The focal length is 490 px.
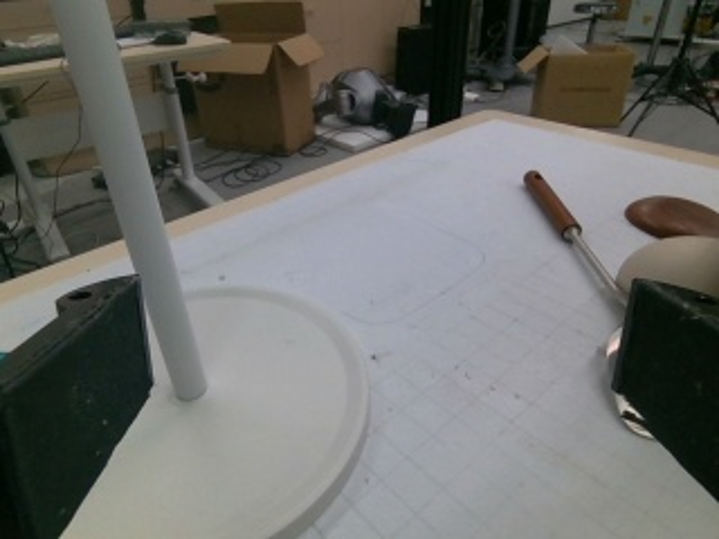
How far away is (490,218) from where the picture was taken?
1.560 feet

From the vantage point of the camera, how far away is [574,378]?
0.987 feet

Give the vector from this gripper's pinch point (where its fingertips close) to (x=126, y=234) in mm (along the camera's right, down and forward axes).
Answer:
(-109, -23, 101)

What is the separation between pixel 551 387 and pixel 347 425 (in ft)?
0.414

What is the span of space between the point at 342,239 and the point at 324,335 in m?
0.147

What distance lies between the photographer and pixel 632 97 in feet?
9.901

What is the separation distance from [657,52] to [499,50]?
1.252 meters

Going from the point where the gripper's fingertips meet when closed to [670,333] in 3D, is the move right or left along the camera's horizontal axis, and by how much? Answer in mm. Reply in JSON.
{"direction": "right", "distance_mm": 46}

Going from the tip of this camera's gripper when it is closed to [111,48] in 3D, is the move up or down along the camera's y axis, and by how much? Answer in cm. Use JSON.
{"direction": "up", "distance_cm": 9.0}

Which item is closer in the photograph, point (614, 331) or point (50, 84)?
point (614, 331)

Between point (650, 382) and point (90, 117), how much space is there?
199mm

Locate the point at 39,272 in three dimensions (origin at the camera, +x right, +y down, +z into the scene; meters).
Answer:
(-0.284, 0.003, 0.415)

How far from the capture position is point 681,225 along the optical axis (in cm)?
43.1

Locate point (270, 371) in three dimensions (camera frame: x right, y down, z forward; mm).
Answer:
(-54, 62, 293)

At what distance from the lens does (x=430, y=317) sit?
35.1cm

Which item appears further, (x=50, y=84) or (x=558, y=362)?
(x=50, y=84)

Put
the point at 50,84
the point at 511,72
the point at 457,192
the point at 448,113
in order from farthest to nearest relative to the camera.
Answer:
the point at 511,72 → the point at 50,84 → the point at 448,113 → the point at 457,192

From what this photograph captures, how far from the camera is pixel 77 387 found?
66 mm

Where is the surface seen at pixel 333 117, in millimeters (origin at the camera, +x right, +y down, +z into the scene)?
(-149, -856, 2747)

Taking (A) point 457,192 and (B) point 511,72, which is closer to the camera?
(A) point 457,192

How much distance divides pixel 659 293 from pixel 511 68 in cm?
384.6

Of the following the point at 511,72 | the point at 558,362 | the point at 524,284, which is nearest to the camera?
the point at 558,362

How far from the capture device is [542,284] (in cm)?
38.2

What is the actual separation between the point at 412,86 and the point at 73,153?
2119 millimetres

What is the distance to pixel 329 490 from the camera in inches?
9.06

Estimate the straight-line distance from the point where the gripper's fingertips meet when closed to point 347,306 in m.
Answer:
0.250

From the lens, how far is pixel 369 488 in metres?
0.240
